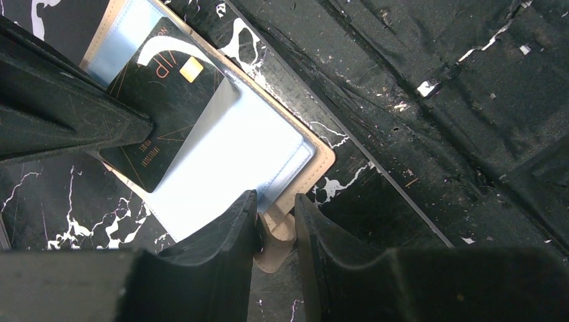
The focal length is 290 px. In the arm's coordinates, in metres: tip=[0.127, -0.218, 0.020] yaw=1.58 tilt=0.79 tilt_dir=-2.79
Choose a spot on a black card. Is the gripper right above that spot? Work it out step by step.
Black card: pixel (166, 88)
Where the gripper would land: (276, 196)
Error right in the picture ≈ -0.060 m
Error up in the picture ≈ 0.058 m
Picture right, in the arm's axes = (cos(yaw), sin(yaw)) = (cos(1.58), sin(1.58)) = (-0.009, 1.000)
Picture up, in the arm's axes = (-sin(yaw), cos(yaw)) = (-1.000, -0.009)
Move = error right × picture right + error up × picture up = -0.060 × (-0.009, 1.000) + 0.058 × (-1.000, -0.009) = (-0.057, -0.061) m
New position = tip + move = (0.127, -0.218) + (-0.057, -0.061) = (0.070, -0.279) m
Length of the move = √((-0.057)² + (-0.061)²) = 0.083 m
Lined up (within 0.02 m)? 0.083 ≥ 0.02, so no
